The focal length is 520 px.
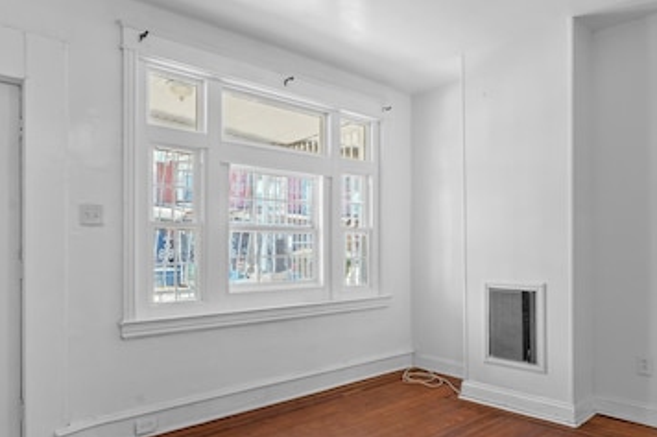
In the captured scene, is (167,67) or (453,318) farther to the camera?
(453,318)

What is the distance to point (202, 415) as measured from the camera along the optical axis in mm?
3485

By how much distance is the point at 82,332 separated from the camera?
302 cm

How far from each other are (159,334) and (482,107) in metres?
2.93

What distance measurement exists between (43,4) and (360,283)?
126 inches

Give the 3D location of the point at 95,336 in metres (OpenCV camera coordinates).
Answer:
(-1.38, 0.71, 3.07)

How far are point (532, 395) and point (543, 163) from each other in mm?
1673

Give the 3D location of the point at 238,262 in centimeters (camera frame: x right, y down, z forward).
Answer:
(-67, 34, 393)

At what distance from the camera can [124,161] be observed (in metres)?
3.24

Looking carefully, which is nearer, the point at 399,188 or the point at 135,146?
the point at 135,146

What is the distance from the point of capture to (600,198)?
12.3ft

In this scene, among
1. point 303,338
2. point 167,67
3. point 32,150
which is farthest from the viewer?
point 303,338

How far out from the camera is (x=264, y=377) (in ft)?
12.7

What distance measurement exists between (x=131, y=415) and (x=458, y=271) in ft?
9.76

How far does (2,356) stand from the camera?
2817 mm

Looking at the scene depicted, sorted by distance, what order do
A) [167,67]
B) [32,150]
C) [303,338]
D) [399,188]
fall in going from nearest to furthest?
[32,150], [167,67], [303,338], [399,188]

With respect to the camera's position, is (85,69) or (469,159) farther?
(469,159)

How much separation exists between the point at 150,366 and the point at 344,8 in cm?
260

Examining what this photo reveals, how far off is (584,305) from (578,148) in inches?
43.3

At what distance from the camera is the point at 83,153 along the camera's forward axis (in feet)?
10.1

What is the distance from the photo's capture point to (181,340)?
3.43 meters

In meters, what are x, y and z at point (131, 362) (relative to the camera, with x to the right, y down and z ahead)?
(-1.22, 0.90, 3.21)

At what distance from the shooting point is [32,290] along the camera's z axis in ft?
9.34
